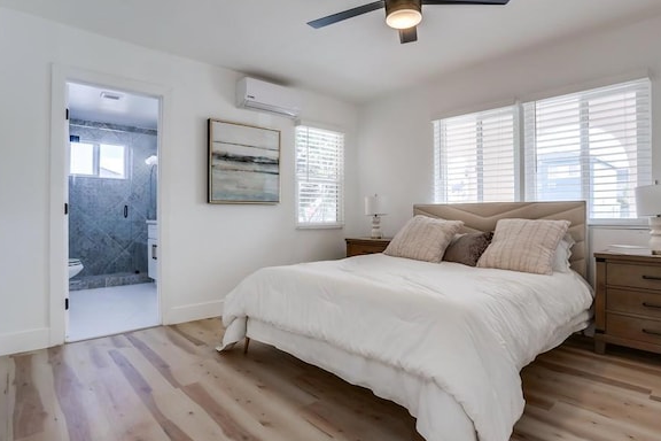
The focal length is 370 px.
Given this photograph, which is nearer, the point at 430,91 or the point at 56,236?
the point at 56,236

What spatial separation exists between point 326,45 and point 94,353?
312 centimetres

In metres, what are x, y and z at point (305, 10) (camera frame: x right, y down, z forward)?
(-0.18, -1.55, 2.79)

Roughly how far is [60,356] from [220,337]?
112 cm

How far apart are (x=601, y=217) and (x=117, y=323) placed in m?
4.40

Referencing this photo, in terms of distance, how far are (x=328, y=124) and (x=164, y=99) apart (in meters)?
1.99

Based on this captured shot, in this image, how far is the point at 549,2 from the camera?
2.65m

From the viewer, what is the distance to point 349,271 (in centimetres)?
249

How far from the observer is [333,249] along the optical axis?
193 inches

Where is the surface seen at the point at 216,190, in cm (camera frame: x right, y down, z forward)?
(-115, -31, 378)

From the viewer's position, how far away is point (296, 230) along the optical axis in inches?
178

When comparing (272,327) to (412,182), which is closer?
(272,327)

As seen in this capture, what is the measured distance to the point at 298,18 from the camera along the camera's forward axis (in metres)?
2.90

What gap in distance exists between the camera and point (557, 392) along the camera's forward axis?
2.13m

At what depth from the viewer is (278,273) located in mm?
2531

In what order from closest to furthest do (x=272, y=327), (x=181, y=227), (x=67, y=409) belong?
1. (x=67, y=409)
2. (x=272, y=327)
3. (x=181, y=227)

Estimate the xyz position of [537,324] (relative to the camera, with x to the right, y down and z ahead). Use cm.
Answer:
(111, 56, 198)

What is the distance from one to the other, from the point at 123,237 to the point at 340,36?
181 inches

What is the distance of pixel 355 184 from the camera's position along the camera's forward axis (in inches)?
202

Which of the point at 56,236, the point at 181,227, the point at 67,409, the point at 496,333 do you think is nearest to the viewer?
the point at 496,333

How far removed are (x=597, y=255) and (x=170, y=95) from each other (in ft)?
12.6

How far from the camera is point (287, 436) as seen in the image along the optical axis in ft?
5.60

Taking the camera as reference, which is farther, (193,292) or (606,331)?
(193,292)
